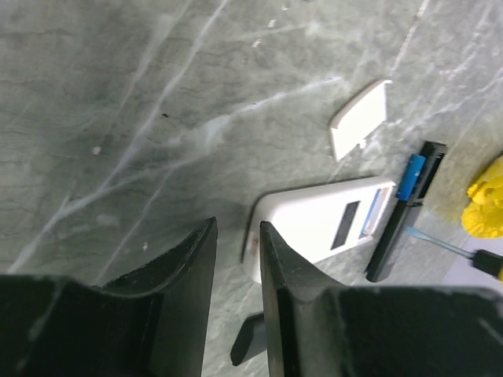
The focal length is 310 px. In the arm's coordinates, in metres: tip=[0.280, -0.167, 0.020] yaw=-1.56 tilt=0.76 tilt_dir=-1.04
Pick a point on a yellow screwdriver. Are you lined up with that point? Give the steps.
Yellow screwdriver: pixel (488, 262)
Spot straight below the gripper: (223, 215)
Gap right in the image ~ 0.125 m
Gap up in the image ~ -0.038 m
Image right, in the arm's axes = (cos(yaw), sin(yaw)) = (cos(-1.56), sin(-1.56)) = (0.011, -1.000)
Image up, in the arm's axes = (-sin(yaw), cos(yaw)) = (1.000, 0.011)
Move = gap right * image right + gap up * image up = 0.125 * (0.011, -1.000) + (-0.038) * (1.000, 0.011) = (-0.037, -0.125) m
New position = tip + move = (0.280, -0.167) + (-0.037, -0.125) = (0.243, -0.292) m
Length of the move = sqrt((-0.037)**2 + (-0.125)**2) = 0.130 m
Lined up (within 0.02 m)? 0.130 >= 0.02, so no
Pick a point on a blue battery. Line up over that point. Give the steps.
Blue battery: pixel (416, 162)
Spot straight below the gripper: (223, 215)
Gap right in the image ~ 0.195 m
Gap up in the image ~ -0.023 m (measured parallel to the ground, though from here the point appears above the landing spot)
Image right, in the arm's axes = (cos(yaw), sin(yaw)) = (cos(-1.56), sin(-1.56)) = (0.011, -1.000)
Image up, in the arm's axes = (-sin(yaw), cos(yaw)) = (1.000, 0.011)
Move = gap right * image right + gap up * image up = 0.195 * (0.011, -1.000) + (-0.023) * (1.000, 0.011) = (-0.021, -0.195) m
New position = tip + move = (0.280, -0.167) + (-0.021, -0.195) = (0.259, -0.362) m
Length of the move = sqrt((-0.021)**2 + (-0.195)**2) = 0.196 m
Already lined up (within 0.02 m)? 0.196 >= 0.02, so no
